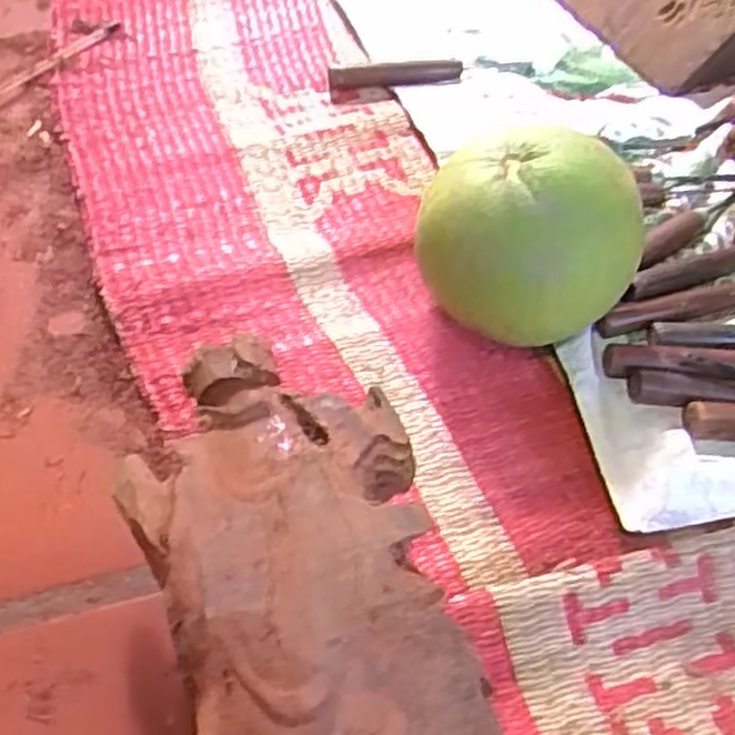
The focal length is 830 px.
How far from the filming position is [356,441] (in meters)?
0.417

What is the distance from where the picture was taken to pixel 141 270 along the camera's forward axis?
22.01 inches

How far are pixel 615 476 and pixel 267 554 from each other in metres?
0.226

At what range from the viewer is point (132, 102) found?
665mm

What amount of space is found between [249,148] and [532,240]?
0.275 metres

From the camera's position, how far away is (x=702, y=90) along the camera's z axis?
70.1 cm

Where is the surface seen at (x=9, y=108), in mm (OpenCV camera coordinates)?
(-292, -211, 647)

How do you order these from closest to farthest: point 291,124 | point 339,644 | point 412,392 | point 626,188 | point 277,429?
point 339,644, point 277,429, point 626,188, point 412,392, point 291,124

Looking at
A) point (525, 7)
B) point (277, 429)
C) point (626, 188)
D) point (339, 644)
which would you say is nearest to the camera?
point (339, 644)

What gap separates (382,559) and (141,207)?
0.348 metres

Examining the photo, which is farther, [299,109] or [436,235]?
[299,109]

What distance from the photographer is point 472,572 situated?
468 mm

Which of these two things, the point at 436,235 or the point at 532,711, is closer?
the point at 532,711

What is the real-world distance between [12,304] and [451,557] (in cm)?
33.7

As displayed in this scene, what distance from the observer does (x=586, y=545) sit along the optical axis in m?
0.479

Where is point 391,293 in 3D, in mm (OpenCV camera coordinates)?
(16, -51, 574)

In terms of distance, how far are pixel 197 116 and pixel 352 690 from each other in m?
0.477

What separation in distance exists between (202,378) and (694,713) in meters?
0.306

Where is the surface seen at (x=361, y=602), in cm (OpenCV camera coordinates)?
(-0.3, 10.2, 36.7)

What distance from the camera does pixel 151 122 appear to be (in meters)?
0.653

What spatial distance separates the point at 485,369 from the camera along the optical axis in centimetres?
54.3

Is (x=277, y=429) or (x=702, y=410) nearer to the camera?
(x=277, y=429)

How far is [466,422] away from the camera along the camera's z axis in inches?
20.59
